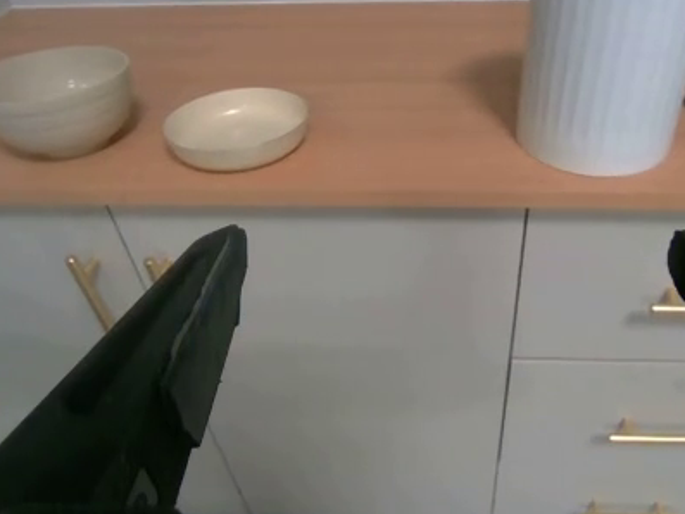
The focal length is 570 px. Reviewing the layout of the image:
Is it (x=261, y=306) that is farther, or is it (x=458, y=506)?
(x=458, y=506)

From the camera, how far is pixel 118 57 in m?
0.585

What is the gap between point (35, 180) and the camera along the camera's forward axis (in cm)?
54.1

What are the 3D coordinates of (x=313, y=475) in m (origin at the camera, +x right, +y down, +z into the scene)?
(-0.040, 0.321, 0.841)

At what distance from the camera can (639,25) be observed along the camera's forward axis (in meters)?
0.383

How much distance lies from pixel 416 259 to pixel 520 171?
0.414 ft

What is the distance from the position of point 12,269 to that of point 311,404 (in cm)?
35.4

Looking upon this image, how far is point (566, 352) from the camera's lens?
0.588 m

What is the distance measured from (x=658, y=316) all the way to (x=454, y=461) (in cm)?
35.3

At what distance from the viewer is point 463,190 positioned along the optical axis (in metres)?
0.457

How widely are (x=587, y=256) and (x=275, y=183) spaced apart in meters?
0.290

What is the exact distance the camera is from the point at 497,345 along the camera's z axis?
595mm

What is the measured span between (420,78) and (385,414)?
414 millimetres

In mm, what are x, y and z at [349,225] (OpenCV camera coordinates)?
(8, -29, 514)

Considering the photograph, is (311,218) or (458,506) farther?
(458,506)

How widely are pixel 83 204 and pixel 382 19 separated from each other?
53.4 cm

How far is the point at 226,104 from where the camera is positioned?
59.6cm

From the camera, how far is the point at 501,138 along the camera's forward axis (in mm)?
521

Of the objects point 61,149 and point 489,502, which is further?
point 489,502

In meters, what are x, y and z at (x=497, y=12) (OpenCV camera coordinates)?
(0.241, -0.378, 0.846)

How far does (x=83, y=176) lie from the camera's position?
1.751 feet
